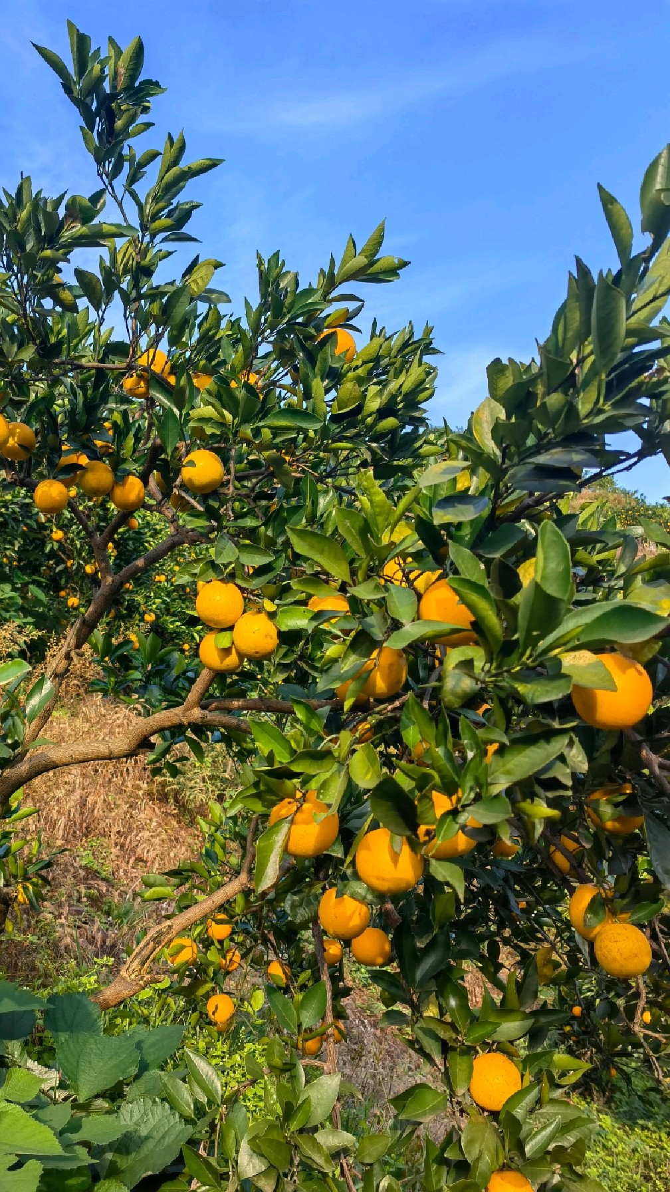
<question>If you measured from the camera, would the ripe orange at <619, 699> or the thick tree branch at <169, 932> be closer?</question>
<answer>The ripe orange</answer>
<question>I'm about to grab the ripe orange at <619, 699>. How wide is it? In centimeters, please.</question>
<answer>7.1 cm</answer>
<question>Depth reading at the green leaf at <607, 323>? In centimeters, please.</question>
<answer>72.8 cm</answer>
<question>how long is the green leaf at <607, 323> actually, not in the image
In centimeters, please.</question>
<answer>7.9 cm</answer>
